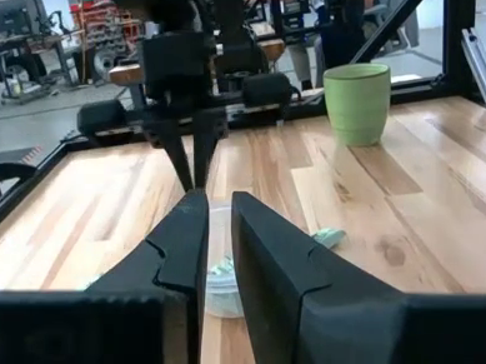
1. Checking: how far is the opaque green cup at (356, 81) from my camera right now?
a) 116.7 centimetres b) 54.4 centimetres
b
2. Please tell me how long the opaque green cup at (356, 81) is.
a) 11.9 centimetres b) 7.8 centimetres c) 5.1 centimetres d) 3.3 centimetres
a
